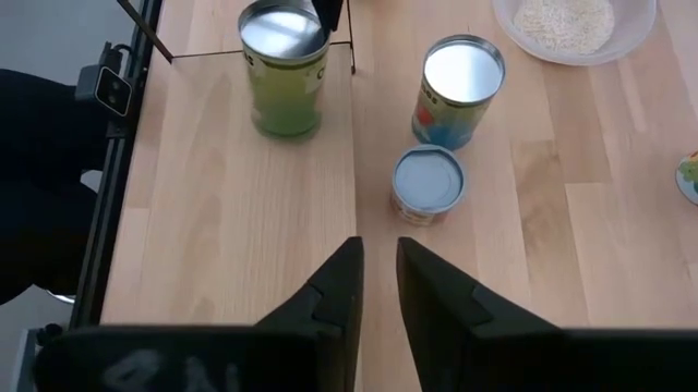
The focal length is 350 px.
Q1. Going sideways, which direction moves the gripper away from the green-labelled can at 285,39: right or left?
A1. right

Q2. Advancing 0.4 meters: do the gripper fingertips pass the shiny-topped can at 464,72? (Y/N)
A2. Y

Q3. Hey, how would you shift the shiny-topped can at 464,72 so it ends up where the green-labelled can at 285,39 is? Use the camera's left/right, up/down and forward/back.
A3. left 0.143 meters, then up 0.011 meters, then back 0.036 meters

